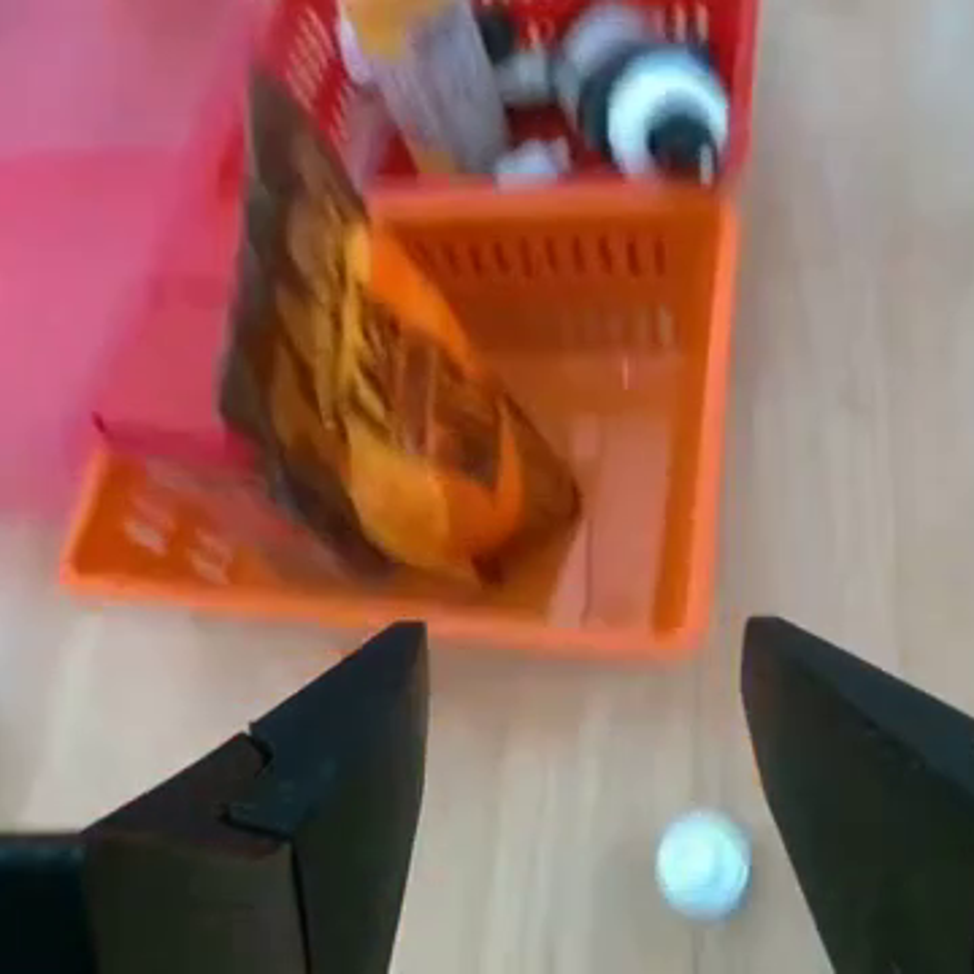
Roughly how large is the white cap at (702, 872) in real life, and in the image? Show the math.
Real size ≈ 2.1 cm
Opposite edges: (702, 813), (702, 918)
Size in the image = 918 - 813 = 105 px
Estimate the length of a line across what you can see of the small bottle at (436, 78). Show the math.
Real size ≈ 3.4 cm
Opposite edges: (381, 99), (488, 60)
Size in the image = √((488 - 381)² + (99 - 60)²) = 114 px
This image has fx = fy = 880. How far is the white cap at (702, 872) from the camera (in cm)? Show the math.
Depth = focal length × real size / size in the image = 880 × 2.1 / 105 = 17.6 cm
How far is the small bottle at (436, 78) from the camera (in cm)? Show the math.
Depth = focal length × real size / size in the image = 880 × 3.4 / 114 = 26.2 cm
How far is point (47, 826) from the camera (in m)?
0.24
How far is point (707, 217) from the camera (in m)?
0.20
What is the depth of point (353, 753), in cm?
7.2
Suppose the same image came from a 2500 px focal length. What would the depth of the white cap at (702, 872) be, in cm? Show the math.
Depth = focal length × real size / size in the image = 2500 × 2.1 / 105 = 50.0 cm
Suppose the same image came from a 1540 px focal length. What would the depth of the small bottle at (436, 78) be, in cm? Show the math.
Depth = focal length × real size / size in the image = 1540 × 3.4 / 114 = 45.9 cm
